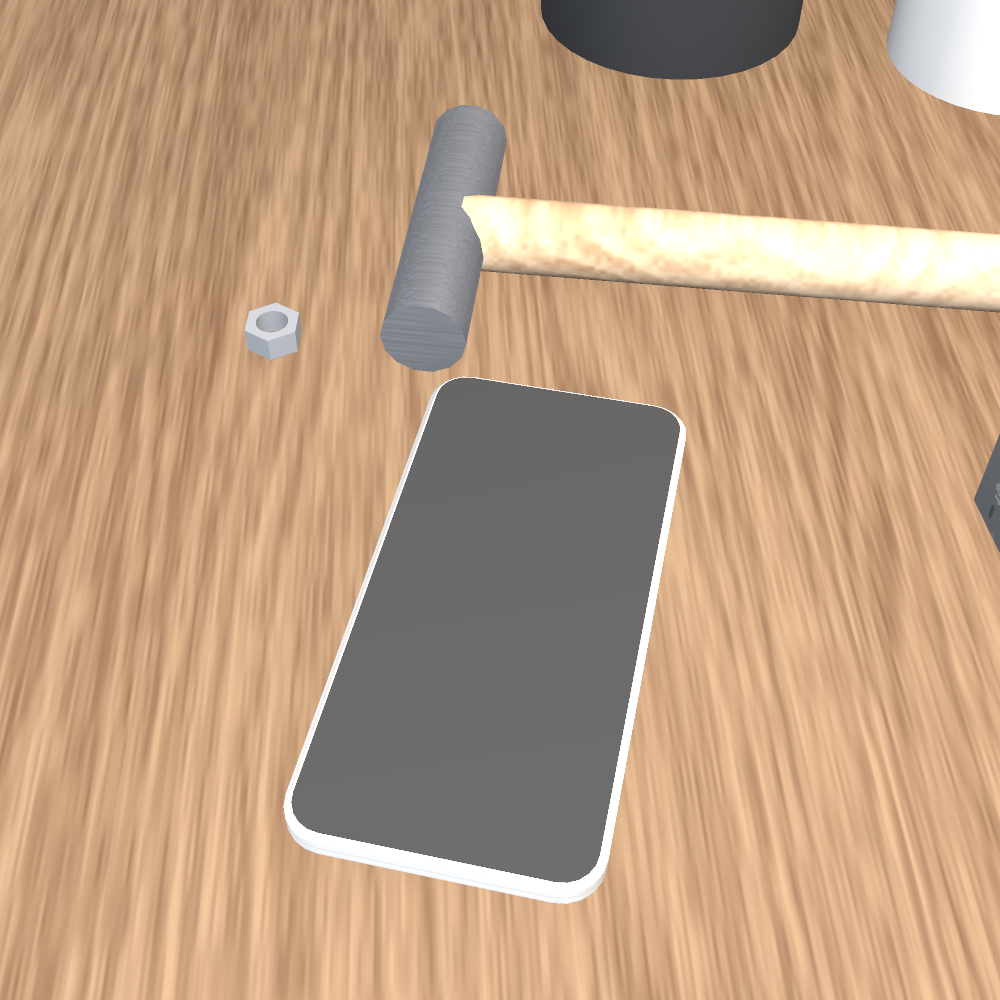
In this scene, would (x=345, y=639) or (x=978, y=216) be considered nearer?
(x=345, y=639)

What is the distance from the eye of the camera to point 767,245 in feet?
1.450

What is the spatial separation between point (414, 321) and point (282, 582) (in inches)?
3.70

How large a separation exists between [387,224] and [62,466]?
0.148 metres

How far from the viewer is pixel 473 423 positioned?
0.409m

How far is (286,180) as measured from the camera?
1.650 ft

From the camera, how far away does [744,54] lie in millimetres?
547

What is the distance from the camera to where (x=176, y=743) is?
0.345 m

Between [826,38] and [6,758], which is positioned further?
[826,38]

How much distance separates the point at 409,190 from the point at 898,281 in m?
0.176

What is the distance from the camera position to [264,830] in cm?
32.9

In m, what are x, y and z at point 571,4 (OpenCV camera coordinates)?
(0.028, -0.197, 0.548)

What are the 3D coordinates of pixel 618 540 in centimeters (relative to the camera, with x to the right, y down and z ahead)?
(3.3, 1.1, 37.9)

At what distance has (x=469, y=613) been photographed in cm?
36.2

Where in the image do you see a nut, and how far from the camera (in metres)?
(269, 323), 0.445 metres

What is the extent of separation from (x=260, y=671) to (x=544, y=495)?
0.093m

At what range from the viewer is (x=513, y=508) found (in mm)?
387
